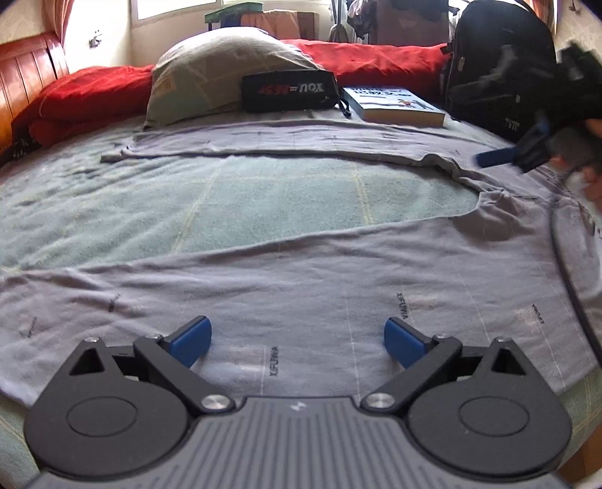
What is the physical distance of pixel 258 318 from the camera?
15.9cm

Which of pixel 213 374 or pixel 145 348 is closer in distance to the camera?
pixel 145 348

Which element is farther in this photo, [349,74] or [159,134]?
[349,74]

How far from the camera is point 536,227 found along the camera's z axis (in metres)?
0.224

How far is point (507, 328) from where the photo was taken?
0.145 metres

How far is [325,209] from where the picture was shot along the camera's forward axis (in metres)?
0.245

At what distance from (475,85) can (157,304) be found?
2.620ft

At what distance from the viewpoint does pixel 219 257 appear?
19.8 cm

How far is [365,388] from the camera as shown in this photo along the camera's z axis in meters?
0.126

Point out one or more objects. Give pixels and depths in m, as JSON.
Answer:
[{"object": "bed", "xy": [263, 196], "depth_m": 0.264}]

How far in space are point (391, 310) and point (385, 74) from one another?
0.764 meters

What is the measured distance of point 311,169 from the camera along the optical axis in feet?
1.000

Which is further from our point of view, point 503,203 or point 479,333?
point 503,203

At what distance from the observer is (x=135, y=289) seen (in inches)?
6.77

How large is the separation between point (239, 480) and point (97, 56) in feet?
7.630

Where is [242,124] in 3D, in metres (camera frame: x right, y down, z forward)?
(-0.097, -0.229, 0.454)

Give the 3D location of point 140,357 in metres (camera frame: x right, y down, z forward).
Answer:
(-0.053, 0.035, 0.079)

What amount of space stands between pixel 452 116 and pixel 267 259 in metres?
0.692
